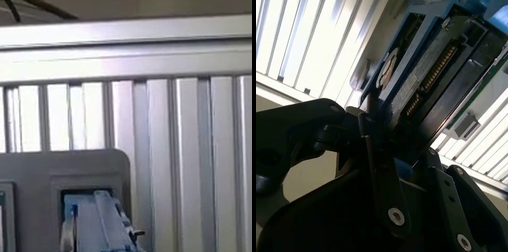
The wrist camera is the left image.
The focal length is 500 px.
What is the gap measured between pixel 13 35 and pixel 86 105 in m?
0.063

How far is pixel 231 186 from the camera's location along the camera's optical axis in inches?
12.75

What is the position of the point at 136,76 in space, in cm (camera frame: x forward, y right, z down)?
(31.8, 0.5, -3.1)

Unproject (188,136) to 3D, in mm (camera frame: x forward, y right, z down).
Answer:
(322, 38, 7)

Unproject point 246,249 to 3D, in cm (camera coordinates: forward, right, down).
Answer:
(32.4, 7.5, 7.9)

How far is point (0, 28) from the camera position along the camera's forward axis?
1.007ft

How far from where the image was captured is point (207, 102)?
32.5cm

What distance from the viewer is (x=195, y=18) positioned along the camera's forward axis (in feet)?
1.060

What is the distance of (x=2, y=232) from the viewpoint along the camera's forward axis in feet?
0.935

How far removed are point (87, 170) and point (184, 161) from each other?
0.204ft

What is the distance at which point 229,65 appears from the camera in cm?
32.6

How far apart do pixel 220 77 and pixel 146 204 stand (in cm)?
9.2

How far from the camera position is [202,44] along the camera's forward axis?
0.326 metres

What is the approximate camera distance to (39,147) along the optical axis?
30.7cm

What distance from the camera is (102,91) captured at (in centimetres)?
31.5
